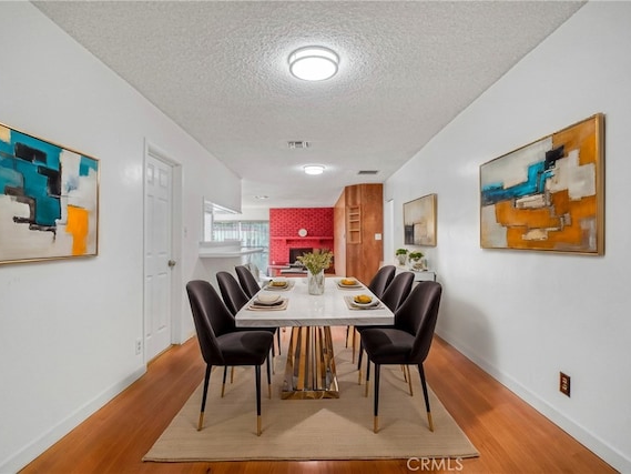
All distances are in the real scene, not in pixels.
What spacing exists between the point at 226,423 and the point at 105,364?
102cm

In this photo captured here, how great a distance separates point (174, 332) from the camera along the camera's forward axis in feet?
11.6

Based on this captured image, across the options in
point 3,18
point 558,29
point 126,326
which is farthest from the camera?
point 126,326

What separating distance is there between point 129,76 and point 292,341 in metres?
2.51

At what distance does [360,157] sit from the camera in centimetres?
474

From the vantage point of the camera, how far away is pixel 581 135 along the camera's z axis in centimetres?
173

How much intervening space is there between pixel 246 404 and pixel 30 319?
4.55ft

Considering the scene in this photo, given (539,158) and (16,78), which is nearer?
(16,78)

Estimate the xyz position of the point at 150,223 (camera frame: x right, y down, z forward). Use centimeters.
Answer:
(-164, -13, 311)

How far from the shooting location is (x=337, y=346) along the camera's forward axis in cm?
347

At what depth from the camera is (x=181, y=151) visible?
3507 millimetres

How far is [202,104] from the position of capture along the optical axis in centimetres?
288

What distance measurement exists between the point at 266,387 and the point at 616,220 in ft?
7.98

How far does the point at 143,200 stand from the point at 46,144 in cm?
105

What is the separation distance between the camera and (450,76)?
239 cm

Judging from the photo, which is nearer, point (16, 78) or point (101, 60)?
point (16, 78)

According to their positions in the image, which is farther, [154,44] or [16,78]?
[154,44]

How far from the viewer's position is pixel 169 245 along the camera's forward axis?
348 cm

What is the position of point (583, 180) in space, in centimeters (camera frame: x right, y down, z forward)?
(147, -31, 173)

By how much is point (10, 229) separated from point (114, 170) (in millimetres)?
956

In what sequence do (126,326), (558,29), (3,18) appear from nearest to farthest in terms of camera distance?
(3,18)
(558,29)
(126,326)

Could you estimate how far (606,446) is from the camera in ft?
5.31

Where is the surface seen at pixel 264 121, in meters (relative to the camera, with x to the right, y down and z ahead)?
(-0.53, -1.20, 3.27)
